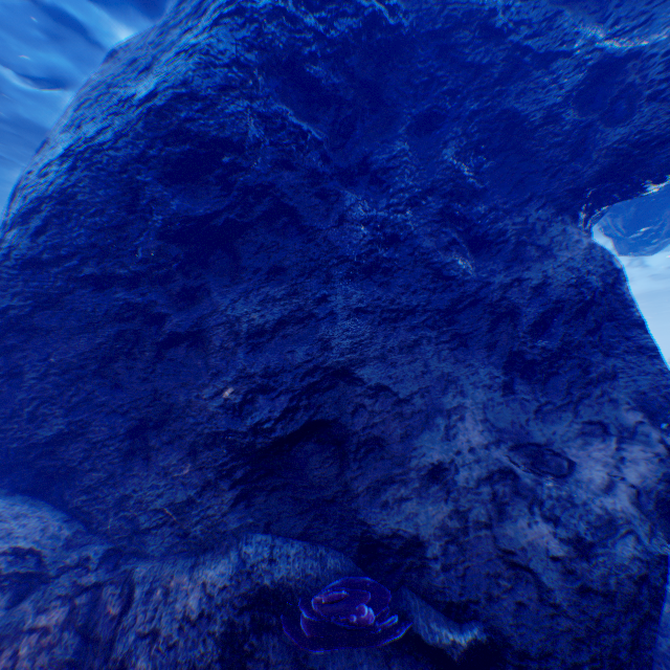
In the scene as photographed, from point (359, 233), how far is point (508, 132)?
2636 mm

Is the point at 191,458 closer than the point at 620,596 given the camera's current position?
No

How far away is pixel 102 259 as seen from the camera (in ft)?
13.1

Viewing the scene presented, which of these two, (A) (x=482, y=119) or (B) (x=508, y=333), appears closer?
(B) (x=508, y=333)

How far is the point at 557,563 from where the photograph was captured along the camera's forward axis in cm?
282

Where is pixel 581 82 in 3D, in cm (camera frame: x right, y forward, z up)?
(324, 441, 333)

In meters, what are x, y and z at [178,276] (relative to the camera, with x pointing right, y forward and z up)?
(-2.00, 4.29, 0.74)

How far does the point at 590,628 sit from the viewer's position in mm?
2637

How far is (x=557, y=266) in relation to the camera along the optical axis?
4.14m

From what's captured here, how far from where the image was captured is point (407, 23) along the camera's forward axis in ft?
14.6

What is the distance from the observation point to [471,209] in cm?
483

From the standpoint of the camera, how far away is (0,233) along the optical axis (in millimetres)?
4211

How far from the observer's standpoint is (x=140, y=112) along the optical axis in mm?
3834

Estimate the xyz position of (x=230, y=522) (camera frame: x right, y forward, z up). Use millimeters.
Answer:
(-1079, 3469, -1946)

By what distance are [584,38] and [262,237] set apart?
4.99m

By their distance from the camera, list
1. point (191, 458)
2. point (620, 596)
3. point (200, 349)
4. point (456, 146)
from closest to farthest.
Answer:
1. point (620, 596)
2. point (191, 458)
3. point (200, 349)
4. point (456, 146)

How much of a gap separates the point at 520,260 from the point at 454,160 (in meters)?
1.68

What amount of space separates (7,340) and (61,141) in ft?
8.17

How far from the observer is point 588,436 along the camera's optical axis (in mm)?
3678

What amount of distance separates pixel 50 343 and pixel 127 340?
87 cm

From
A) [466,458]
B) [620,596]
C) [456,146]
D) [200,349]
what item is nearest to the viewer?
[620,596]

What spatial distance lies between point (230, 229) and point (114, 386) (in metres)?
2.38

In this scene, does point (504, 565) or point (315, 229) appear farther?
point (315, 229)
